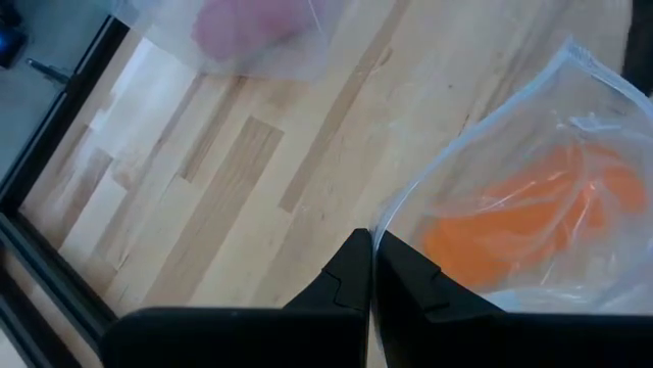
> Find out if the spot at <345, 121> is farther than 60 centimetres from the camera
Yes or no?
no
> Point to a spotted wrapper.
I don't see a spotted wrapper.
